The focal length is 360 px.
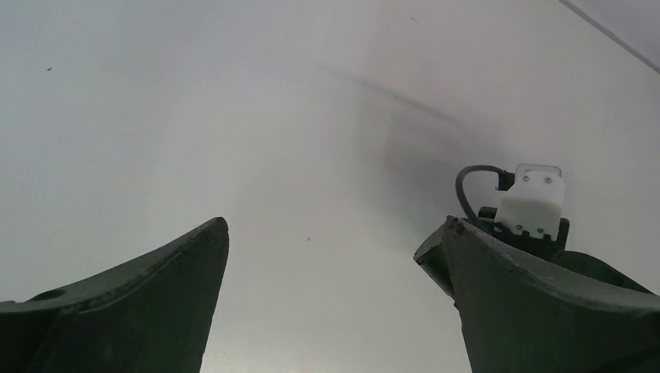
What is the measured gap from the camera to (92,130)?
0.316 m

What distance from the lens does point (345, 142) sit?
415mm

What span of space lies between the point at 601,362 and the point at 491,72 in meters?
0.537

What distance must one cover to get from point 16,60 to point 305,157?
0.847 ft

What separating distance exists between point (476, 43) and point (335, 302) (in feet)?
1.337

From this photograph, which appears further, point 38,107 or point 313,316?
point 313,316

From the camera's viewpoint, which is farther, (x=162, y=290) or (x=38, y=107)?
(x=38, y=107)

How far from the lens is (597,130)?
619 mm

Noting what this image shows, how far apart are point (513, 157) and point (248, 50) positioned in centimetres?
39.8

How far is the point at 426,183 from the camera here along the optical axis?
1.505 feet

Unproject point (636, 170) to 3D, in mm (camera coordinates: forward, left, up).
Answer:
(661, -576, 29)

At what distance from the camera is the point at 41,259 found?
0.973ft

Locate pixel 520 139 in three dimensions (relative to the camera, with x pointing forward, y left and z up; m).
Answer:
(0.537, -0.288, 0.071)

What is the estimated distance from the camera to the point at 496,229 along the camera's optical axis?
0.375m

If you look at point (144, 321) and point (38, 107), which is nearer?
point (144, 321)

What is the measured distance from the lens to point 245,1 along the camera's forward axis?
1.243ft

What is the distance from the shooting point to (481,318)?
10.8 cm
